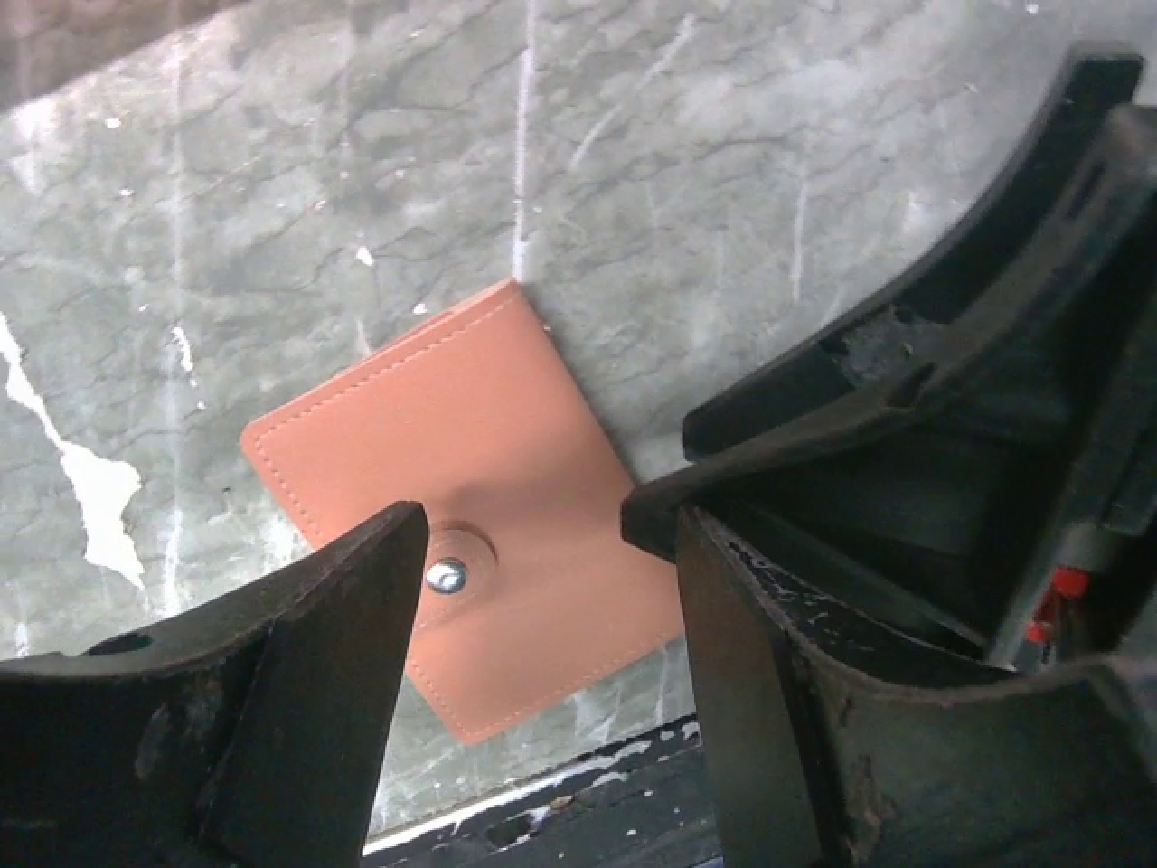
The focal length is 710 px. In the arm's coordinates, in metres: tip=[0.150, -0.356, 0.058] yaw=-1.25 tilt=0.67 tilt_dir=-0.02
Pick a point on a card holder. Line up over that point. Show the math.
Card holder: at (467, 420)
Going straight down, the gripper lands at: (556, 489)
Error right in the image ≈ -0.021 m
Error up in the image ≈ 0.019 m
Image right, in the arm's axes = (cos(yaw), sin(yaw)) = (cos(-1.25), sin(-1.25)) = (0.315, -0.949)
Image up, in the arm's axes = (-sin(yaw), cos(yaw)) = (0.949, 0.315)
Move = error right * image right + error up * image up = -0.021 * (0.315, -0.949) + 0.019 * (0.949, 0.315) = (0.011, 0.026) m
Goal = tip + move = (0.150, -0.356) + (0.011, 0.026) = (0.161, -0.330) m
Length of the move = sqrt(0.011^2 + 0.026^2) = 0.028 m
Lined up before the move (within 0.02 m)? 0.028 >= 0.02, so no
